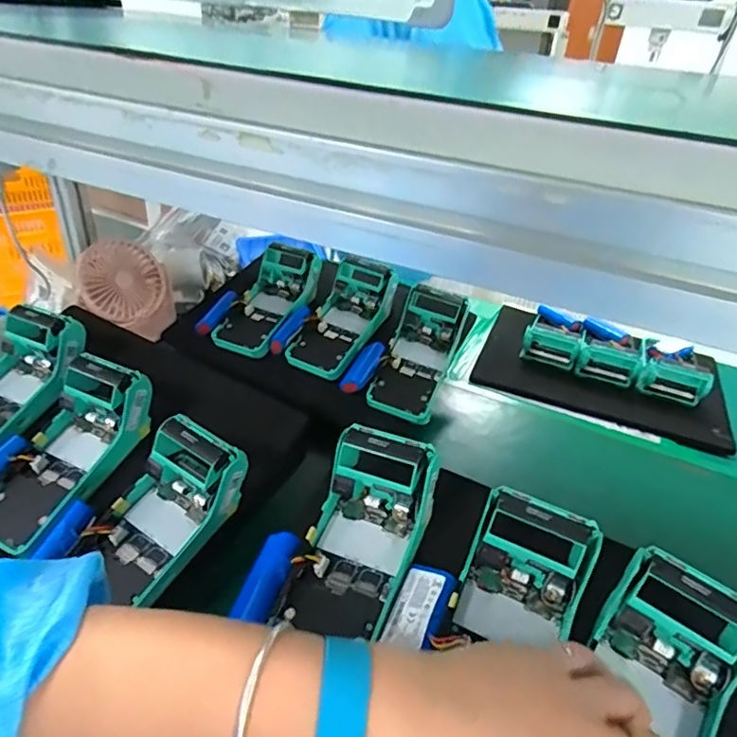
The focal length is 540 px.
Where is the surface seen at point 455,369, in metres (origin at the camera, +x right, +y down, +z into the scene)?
(0.129, 0.002, 0.797)

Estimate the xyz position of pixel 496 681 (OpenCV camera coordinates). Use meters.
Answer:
(0.061, 0.150, 0.257)

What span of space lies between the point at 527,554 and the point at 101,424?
0.38 meters

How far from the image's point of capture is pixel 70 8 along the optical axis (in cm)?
46.9

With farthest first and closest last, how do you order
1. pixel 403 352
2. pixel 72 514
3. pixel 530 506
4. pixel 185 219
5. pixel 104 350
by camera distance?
pixel 185 219 > pixel 403 352 > pixel 104 350 > pixel 72 514 > pixel 530 506

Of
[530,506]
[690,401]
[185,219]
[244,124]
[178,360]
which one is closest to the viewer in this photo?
[244,124]

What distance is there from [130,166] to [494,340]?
2.268ft

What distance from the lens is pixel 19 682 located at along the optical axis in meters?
0.19

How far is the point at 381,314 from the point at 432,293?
0.07m

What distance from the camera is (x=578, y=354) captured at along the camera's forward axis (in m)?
0.75

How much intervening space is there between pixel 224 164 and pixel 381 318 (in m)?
0.49

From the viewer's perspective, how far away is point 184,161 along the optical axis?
0.22m

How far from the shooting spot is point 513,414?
0.70 metres

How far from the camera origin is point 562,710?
25.2 centimetres

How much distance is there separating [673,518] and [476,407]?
0.841 feet

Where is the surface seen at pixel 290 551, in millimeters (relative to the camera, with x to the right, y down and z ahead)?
(-56, 132, 388)

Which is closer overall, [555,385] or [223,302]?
[223,302]

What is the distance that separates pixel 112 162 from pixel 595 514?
61.8cm

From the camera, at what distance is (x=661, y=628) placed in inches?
12.99

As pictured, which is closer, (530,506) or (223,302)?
(530,506)

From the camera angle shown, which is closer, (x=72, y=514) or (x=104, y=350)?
(x=72, y=514)

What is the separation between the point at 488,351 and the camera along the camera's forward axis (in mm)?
827

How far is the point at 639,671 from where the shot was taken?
342 millimetres
